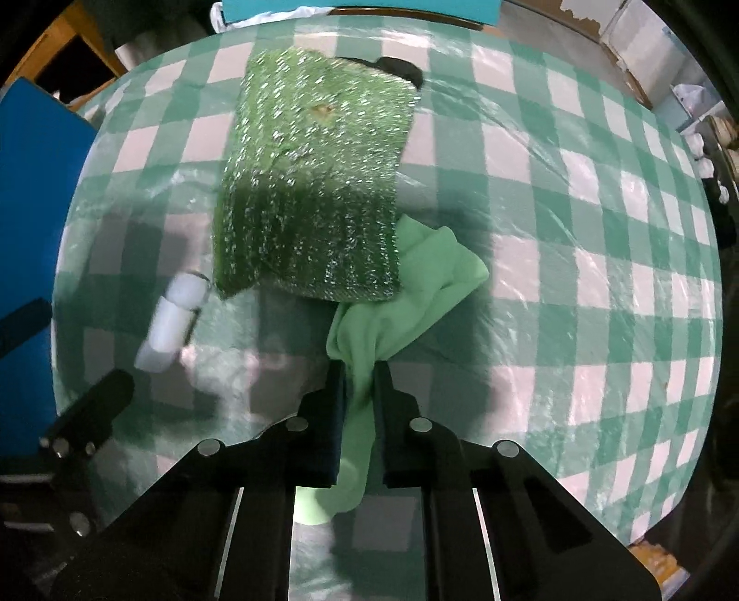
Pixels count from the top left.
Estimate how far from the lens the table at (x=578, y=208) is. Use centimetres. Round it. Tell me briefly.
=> Estimated at 13 cm.
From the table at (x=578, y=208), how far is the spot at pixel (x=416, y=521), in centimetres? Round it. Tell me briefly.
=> approx 20 cm
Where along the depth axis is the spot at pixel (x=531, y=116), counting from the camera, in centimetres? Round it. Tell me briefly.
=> 13 cm, roughly.
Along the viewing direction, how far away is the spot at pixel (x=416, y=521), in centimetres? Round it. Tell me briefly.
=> Looks like 11 cm.
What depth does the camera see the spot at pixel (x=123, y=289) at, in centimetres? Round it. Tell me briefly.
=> It's roughly 13 cm from the lens.
